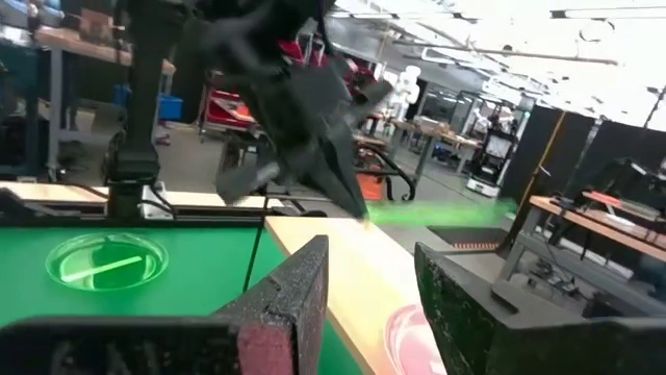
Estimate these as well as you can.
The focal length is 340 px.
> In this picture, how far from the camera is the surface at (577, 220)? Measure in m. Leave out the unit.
2.04
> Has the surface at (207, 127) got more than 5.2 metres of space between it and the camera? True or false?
false
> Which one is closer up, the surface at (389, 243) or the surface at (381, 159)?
surface at (389, 243)
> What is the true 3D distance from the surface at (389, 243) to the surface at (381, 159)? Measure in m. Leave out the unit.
2.92
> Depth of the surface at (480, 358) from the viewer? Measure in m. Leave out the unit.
0.07
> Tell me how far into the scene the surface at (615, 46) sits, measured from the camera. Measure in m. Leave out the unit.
3.85
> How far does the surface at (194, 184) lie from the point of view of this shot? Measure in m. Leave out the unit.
2.60
